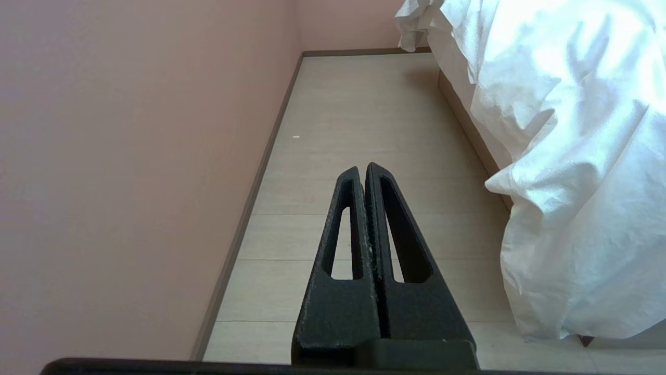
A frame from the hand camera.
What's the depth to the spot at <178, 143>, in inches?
27.6 inches or so.
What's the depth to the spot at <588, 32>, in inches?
19.8 inches or so.
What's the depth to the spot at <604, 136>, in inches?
15.7 inches or so.
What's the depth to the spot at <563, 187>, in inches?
17.0 inches or so.
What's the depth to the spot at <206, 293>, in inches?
32.5 inches or so.
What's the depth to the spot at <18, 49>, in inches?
14.4 inches or so.
